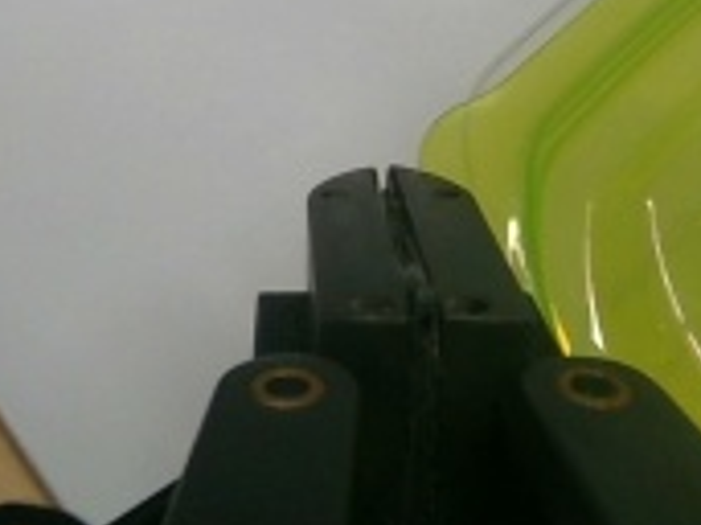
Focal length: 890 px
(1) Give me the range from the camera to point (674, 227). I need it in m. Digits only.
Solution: 0.168
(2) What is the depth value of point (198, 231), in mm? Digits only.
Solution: 180
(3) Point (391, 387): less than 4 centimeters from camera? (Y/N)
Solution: N.
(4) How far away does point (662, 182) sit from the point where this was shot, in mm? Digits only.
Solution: 171
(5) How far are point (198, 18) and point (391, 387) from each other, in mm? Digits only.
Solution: 142
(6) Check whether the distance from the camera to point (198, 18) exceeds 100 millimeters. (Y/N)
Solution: Y.
